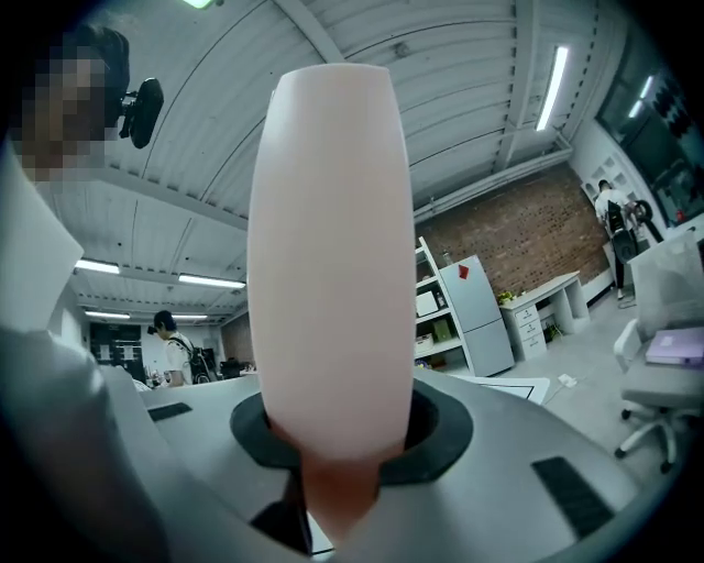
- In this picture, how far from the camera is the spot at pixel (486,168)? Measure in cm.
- It's roughly 223.1 cm from the lens.
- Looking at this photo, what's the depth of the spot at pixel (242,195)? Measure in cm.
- Depth: 168.8 cm.
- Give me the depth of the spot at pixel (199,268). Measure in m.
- Approximately 2.642 m.
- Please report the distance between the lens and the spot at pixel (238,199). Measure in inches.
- It's about 67.6 in away.
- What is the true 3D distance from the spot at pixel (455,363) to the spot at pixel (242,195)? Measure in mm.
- Roughly 3732 mm in a straight line.
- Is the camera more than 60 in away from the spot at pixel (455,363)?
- yes
